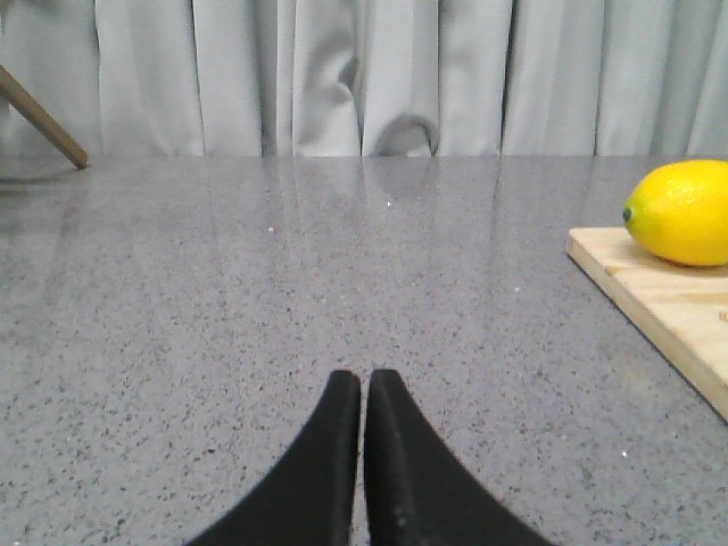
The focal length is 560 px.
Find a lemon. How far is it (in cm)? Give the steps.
Pixel: (676, 209)
Edge pixels: (675, 163), (675, 261)
Size in the image = 261 - 163 = 98 px
True size ≈ 6.0 cm
Depth = focal length · true size / size in the image = 560 · 6.0 / 98 = 34.3 cm
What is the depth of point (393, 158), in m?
0.710
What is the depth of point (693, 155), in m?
0.720
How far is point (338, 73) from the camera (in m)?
0.700
